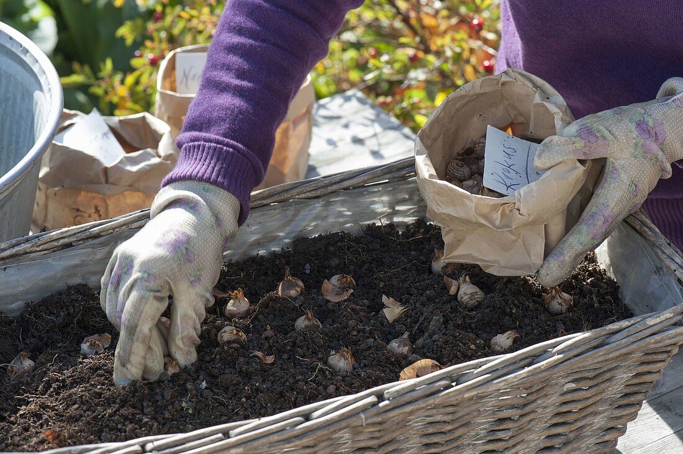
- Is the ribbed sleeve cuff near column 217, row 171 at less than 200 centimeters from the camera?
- Yes.
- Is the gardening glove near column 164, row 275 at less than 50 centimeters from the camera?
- No.
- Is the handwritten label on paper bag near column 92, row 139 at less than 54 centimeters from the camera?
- No.
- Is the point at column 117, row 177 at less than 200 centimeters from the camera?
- Yes.
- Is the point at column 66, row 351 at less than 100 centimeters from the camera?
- Yes.
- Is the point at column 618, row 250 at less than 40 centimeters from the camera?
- No.
